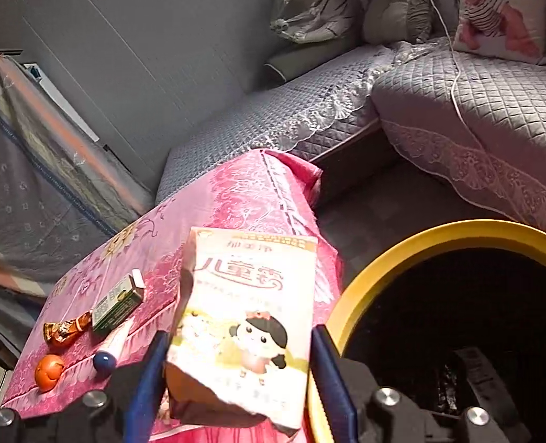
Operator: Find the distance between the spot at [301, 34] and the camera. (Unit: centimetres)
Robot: 159.2 centimetres.
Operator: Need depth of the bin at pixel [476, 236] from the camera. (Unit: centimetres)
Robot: 26.7 centimetres.
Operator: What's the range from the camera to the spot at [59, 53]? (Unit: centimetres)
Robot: 149.8 centimetres.
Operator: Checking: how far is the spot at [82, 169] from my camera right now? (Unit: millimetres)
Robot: 1407 millimetres.
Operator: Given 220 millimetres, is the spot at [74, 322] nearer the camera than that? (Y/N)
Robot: N.
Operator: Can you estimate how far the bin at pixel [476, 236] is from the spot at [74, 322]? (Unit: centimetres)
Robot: 61.1 centimetres.
